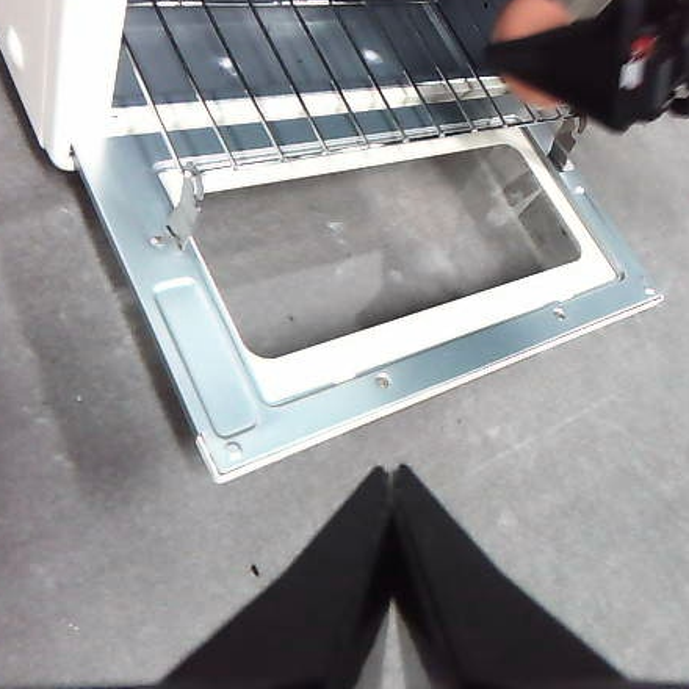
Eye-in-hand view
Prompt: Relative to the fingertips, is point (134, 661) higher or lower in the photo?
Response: lower

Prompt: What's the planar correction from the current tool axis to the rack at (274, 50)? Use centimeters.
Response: left 7.3 cm, up 6.9 cm

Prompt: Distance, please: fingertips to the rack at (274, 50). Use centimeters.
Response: ~37.5 cm

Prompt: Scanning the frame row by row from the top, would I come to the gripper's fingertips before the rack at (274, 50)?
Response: no

